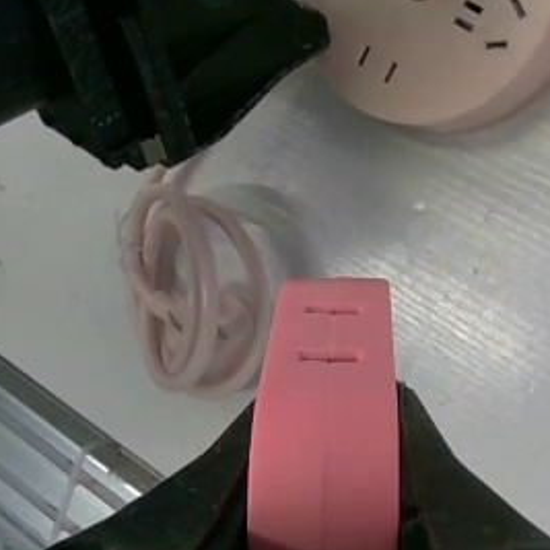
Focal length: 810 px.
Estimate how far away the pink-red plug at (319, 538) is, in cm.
8.0
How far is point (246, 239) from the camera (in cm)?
35.0
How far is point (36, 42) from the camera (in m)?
0.21
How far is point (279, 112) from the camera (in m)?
0.34
